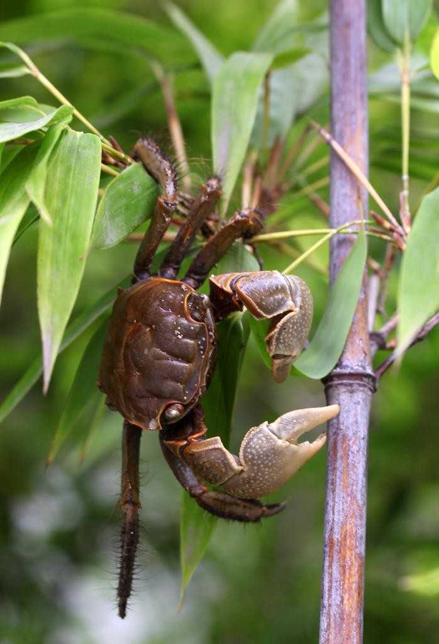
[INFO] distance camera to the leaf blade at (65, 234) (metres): 0.28
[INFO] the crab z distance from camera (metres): 0.30
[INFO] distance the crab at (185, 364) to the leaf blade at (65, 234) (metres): 0.05
